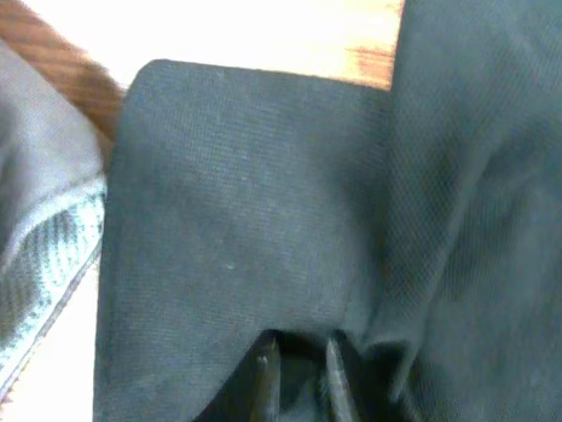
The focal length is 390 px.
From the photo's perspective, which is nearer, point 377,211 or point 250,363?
point 250,363

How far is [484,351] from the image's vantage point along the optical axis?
0.099 meters

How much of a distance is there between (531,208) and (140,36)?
0.347 ft

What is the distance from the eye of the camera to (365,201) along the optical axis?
0.096m

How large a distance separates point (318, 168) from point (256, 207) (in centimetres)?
1.8

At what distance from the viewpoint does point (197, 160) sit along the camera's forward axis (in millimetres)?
95

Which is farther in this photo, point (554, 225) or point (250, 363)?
point (554, 225)

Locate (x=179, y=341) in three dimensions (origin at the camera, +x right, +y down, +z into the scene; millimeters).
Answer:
(-25, 32, 98)

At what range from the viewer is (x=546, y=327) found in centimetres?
9.9

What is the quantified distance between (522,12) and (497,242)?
0.057m

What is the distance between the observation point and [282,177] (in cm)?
9.6

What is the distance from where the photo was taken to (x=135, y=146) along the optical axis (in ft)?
0.313

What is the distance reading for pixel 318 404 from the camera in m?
0.100

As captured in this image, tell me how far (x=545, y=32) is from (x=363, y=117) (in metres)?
0.050

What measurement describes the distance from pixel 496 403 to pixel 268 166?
87mm

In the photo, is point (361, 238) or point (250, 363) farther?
point (361, 238)

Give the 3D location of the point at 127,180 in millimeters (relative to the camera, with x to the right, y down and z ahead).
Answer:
(-37, -7, 96)

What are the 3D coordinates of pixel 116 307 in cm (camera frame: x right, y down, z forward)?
(-4.0, 2.4, 9.9)

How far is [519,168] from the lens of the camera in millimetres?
94

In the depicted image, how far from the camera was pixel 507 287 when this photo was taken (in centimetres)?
9.7

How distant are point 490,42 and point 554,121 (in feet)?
0.082
